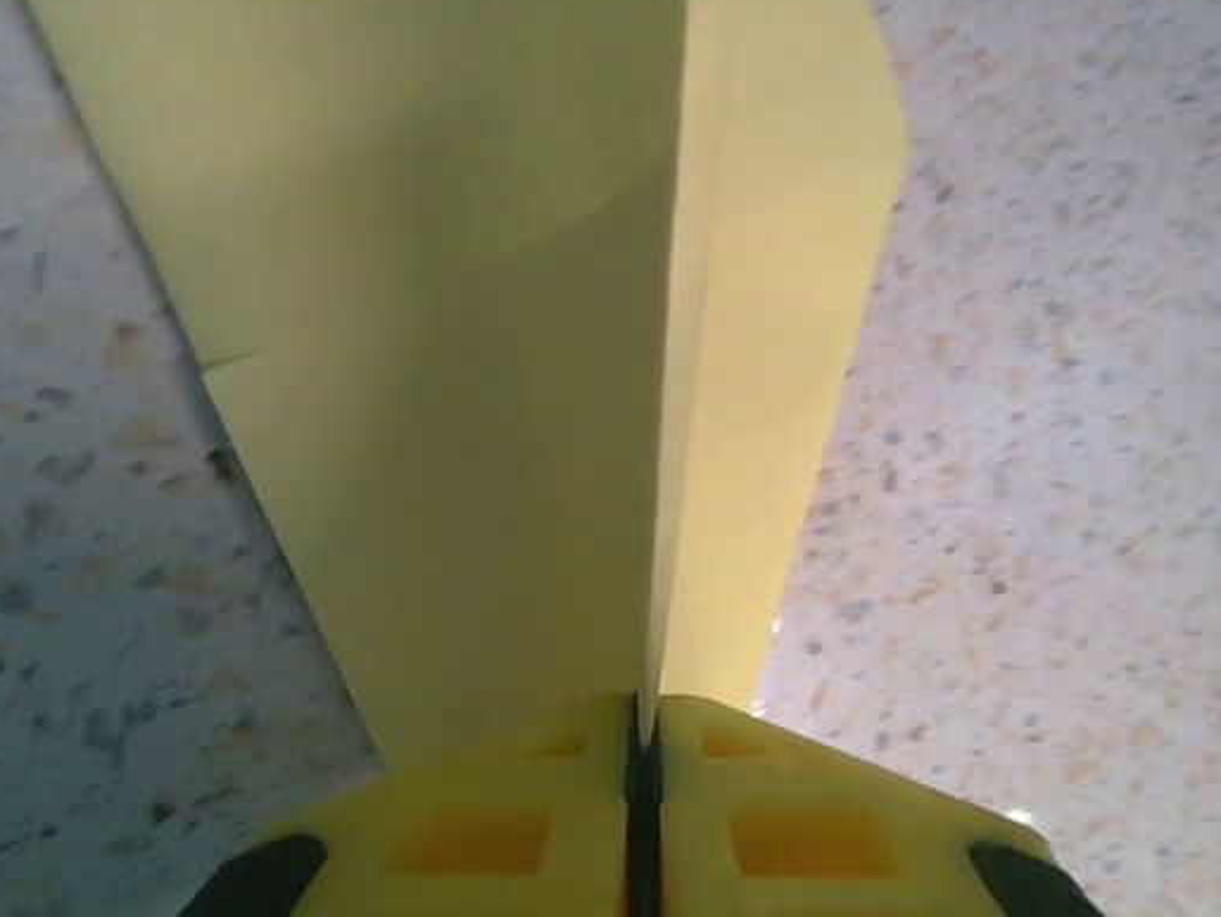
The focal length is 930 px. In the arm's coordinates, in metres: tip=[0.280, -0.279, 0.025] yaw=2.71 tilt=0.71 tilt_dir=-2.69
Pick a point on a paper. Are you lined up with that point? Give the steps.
Paper: pixel (438, 129)
Going straight down, the gripper lands at: (581, 705)
Gap right in the picture ~ -0.018 m
Gap up in the picture ~ 0.065 m
Picture right, in the arm's axes = (cos(yaw), sin(yaw)) = (cos(2.71), sin(2.71)) = (-0.908, 0.418)
Picture up, in the arm's axes = (-sin(yaw), cos(yaw)) = (-0.418, -0.908)
Move = gap right * picture right + gap up * picture up = -0.018 * (-0.908, 0.418) + 0.065 * (-0.418, -0.908) = (-0.011, -0.067) m
Goal = tip + move = (0.280, -0.279) + (-0.011, -0.067) = (0.269, -0.346) m
Length of the move = sqrt((-0.011)**2 + (-0.067)**2) = 0.068 m
Lined up (within 0.02 m)? 0.068 >= 0.02, so no
